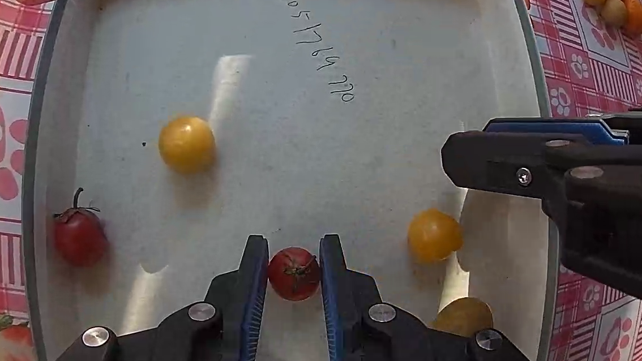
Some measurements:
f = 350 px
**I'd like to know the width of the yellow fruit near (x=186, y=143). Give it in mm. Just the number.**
21

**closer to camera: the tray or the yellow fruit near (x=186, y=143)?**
yellow fruit

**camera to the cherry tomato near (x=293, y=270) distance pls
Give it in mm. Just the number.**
115

